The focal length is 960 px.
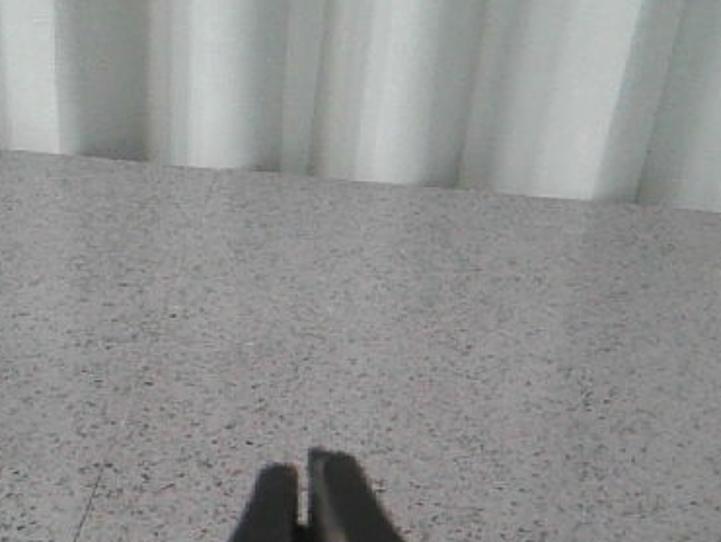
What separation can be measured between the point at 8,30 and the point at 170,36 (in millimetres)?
112

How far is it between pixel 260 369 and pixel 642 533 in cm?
19.1

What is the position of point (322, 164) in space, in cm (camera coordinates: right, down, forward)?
(-2.9, -8.1, 73.3)

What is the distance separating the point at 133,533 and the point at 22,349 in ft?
0.47

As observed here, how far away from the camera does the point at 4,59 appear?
2.204ft

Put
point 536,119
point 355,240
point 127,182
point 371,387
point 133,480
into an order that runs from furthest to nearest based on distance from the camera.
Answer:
point 536,119, point 127,182, point 355,240, point 371,387, point 133,480

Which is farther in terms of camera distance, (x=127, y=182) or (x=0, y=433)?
(x=127, y=182)

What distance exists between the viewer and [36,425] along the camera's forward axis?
0.42 meters

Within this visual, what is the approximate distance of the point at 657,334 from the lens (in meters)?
0.56

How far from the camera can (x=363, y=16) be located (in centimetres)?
66.8

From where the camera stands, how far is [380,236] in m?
0.63

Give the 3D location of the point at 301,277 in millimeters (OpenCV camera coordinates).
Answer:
(-35, 4, 569)

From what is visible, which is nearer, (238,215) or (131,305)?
(131,305)

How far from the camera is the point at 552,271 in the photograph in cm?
61.1

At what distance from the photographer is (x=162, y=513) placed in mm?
385

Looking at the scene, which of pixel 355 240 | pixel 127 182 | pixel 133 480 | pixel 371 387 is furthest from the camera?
pixel 127 182

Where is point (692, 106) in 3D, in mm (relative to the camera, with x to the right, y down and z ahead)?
(241, -120, 722)

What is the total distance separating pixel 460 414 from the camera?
46.9 cm

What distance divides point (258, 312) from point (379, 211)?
0.17 m

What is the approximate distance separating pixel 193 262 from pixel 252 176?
0.460ft

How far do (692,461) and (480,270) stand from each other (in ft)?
0.62

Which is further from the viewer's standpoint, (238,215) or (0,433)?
(238,215)

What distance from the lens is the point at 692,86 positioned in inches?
28.20
